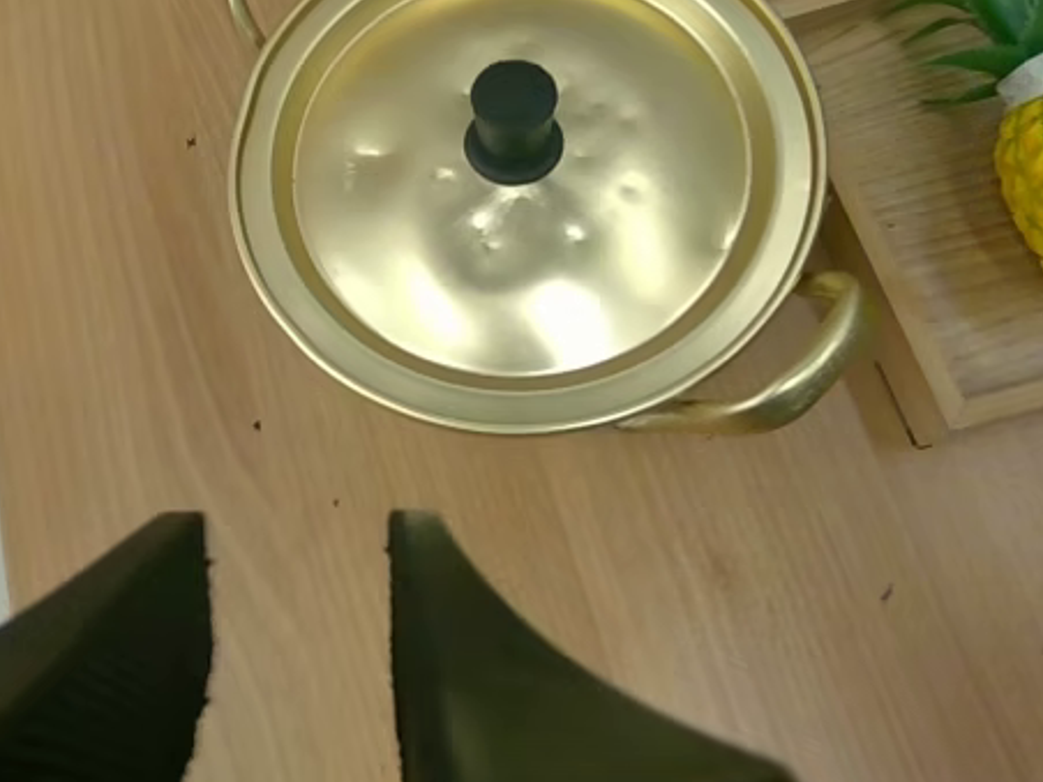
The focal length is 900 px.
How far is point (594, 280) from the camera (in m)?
0.247
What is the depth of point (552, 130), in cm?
25.6
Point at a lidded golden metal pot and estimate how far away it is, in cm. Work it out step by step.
Position in the image: (257, 215)
Opposite edges: (231, 168), (827, 168)
Span in the image = 827 - 231 = 596 px
Real span ~ 17.1 cm
Distance from the camera = focal length * real span / span in the image = 900 * 17.1 / 596 = 25.8 cm
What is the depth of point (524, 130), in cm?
23.5
